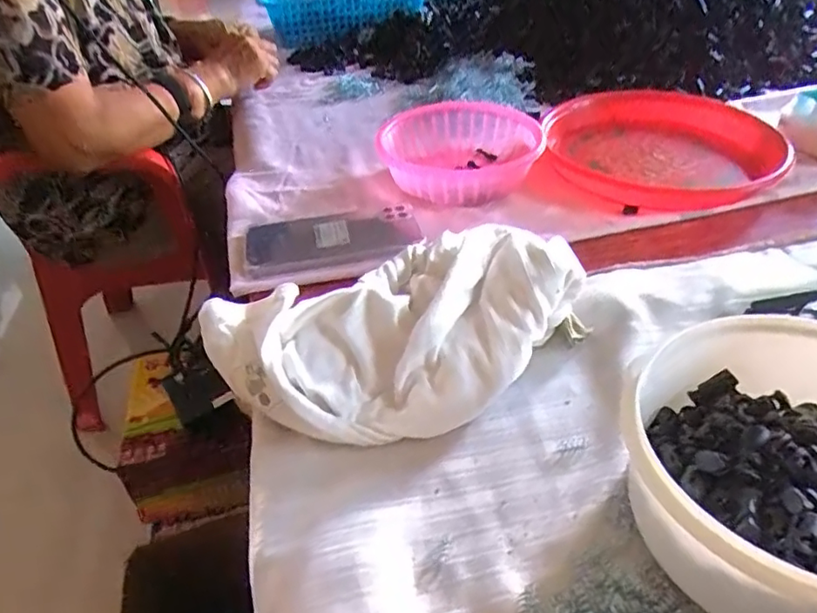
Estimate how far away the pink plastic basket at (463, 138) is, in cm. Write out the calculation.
Endpoints: (374, 145), (545, 145)
Physical span ~ 18.9 cm
Span in the image = 545 - 374 = 171 px
Focal length ~ 590 px
Depth = focal length * physical span / span in the image = 590 * 18.9 / 171 = 65.2 cm
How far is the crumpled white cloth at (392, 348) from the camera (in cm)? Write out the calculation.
Endpoints: (220, 376), (586, 273)
Physical span ~ 26.9 cm
Span in the image = sqrt((586 - 220)**2 + (376 - 273)**2) = 380 px
Depth = focal length * physical span / span in the image = 590 * 26.9 / 380 = 41.8 cm
